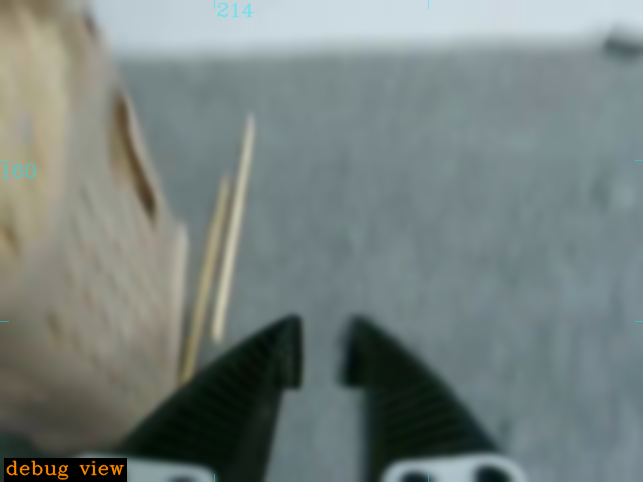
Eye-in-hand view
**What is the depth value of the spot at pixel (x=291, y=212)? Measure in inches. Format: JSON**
{"answer_in": 12.2}

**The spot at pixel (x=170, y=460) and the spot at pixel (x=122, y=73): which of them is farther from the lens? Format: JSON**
{"answer": "spot at pixel (x=122, y=73)"}

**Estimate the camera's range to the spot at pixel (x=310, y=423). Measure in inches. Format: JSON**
{"answer_in": 9.0}

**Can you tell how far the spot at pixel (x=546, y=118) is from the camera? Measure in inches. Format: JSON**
{"answer_in": 15.0}

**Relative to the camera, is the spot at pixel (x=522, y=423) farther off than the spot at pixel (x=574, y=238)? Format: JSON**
{"answer": false}

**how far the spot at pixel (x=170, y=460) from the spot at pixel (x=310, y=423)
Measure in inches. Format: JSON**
{"answer_in": 6.4}

